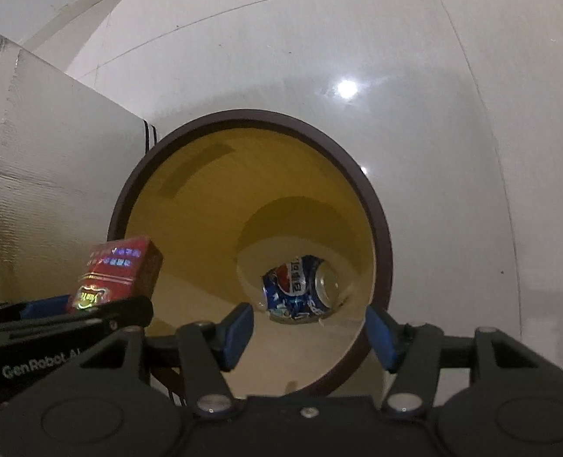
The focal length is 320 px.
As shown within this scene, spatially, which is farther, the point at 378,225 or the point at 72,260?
the point at 72,260

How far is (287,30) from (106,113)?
1.166 feet

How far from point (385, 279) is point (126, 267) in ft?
0.567

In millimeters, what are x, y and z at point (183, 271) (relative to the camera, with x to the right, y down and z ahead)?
(-118, 50, 374)

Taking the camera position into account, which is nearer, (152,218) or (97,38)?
(152,218)

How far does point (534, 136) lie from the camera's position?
1.341 feet

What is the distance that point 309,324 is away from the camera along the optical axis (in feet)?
1.506

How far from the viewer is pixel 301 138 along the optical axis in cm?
24.3

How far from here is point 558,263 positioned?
38.6 centimetres

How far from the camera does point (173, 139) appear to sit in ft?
0.853

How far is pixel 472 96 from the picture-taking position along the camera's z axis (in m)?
0.441

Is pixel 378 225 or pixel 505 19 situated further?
pixel 505 19

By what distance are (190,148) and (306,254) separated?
0.853 ft

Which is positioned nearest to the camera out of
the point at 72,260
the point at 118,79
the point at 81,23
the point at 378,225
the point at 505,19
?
the point at 378,225

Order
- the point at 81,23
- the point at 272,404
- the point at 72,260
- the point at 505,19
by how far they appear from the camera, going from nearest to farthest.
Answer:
the point at 272,404
the point at 72,260
the point at 505,19
the point at 81,23

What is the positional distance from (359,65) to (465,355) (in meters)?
0.525

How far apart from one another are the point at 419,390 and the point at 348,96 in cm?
51.0

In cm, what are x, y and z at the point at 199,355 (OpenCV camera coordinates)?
(-2.2, 3.3, 7.9)

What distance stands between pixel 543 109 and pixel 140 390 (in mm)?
645

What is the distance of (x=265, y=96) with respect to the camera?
529mm

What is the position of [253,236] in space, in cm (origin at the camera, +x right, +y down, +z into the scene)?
(-4.4, 1.3, 50.6)

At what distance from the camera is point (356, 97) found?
490 millimetres

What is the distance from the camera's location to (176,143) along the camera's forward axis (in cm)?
26.4
